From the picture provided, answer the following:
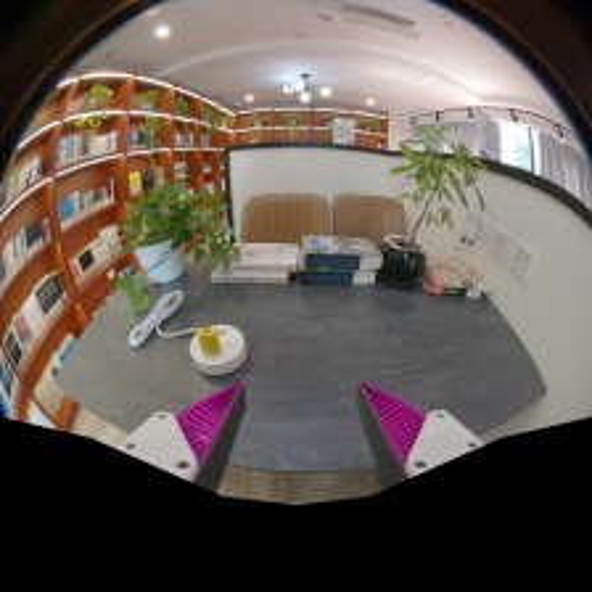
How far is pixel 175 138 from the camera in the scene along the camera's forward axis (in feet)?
6.728

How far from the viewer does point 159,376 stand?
0.340 meters

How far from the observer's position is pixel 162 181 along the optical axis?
6.696ft

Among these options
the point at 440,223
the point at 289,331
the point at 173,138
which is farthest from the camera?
the point at 173,138

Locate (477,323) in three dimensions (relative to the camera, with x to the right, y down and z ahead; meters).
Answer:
(0.461, 0.073, 0.451)

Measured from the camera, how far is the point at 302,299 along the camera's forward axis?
546 mm

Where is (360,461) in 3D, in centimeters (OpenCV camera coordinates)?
(8.3, 21.5, 23.2)

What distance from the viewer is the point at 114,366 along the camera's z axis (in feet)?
1.116

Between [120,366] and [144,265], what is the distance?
335mm

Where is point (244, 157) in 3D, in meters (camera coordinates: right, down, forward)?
(-0.363, -0.960, 1.374)

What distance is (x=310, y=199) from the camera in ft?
3.266

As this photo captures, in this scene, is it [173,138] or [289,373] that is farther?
[173,138]

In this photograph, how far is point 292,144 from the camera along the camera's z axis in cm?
132.2

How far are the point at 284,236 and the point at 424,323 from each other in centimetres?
77.2

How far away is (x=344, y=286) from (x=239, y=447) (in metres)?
0.457

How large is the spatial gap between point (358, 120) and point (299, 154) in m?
3.602

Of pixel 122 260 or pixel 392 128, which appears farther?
pixel 392 128

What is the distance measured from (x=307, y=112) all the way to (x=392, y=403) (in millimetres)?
5110

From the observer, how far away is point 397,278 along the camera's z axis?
0.581 meters

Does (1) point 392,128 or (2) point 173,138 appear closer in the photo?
(2) point 173,138

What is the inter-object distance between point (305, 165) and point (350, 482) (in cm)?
182.1

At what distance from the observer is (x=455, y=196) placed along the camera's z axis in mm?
681

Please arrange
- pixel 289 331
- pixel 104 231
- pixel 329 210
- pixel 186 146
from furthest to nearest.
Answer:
pixel 186 146
pixel 104 231
pixel 329 210
pixel 289 331
